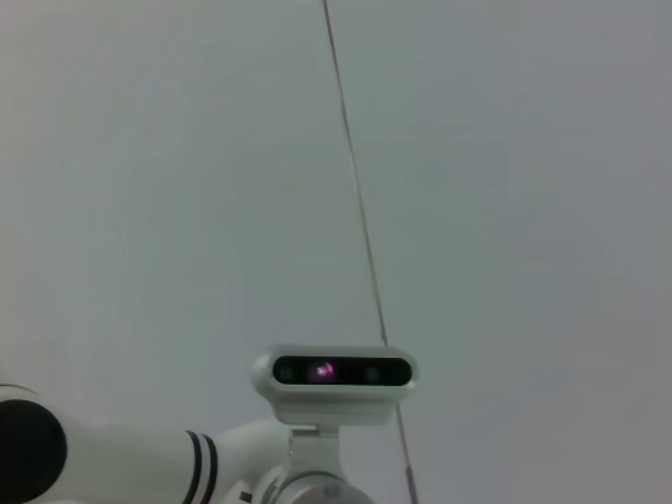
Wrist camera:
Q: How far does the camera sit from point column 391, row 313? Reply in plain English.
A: Point column 391, row 313 has a depth from the camera of 80.2 cm.
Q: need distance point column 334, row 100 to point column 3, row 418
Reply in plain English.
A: A string stretched from point column 334, row 100 to point column 3, row 418 would measure 45.1 cm.
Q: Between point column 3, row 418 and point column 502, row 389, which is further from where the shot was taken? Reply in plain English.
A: From the camera's viewpoint, the farther of point column 502, row 389 and point column 3, row 418 is point column 502, row 389.
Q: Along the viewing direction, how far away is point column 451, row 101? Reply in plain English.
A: Seen from the camera, point column 451, row 101 lies at a depth of 81.5 cm.
